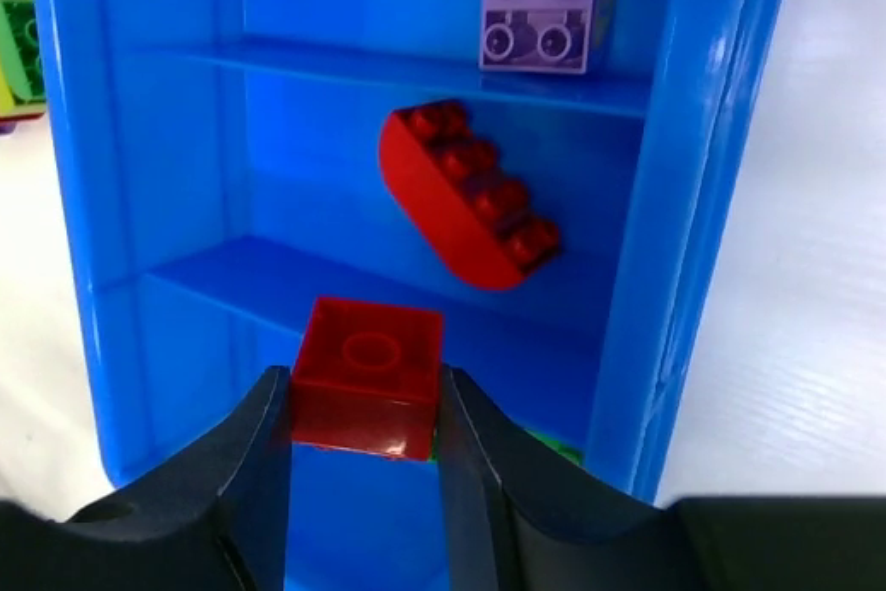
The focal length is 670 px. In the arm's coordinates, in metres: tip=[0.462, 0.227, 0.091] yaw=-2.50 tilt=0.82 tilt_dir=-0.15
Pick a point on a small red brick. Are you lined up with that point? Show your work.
Small red brick: pixel (367, 371)
Spot straight below the gripper: (366, 382)
Offset right in the picture ~ 0.002 m
Offset up in the picture ~ 0.005 m
Picture right, in the arm's axes = (cos(yaw), sin(yaw)) = (cos(-2.50), sin(-2.50)) = (-0.801, -0.598)
Picture up, in the arm's axes = (-sin(yaw), cos(yaw)) = (0.598, -0.801)
Move = offset right * picture right + offset up * picture up = 0.002 * (-0.801, -0.598) + 0.005 * (0.598, -0.801) = (0.001, -0.005) m
Goal = tip + move = (0.462, 0.227) + (0.001, -0.005) = (0.463, 0.222) m
Length of the move = sqrt(0.001**2 + (-0.005)**2) = 0.005 m
Lined up (within 0.02 m)? 0.005 < 0.02, so yes
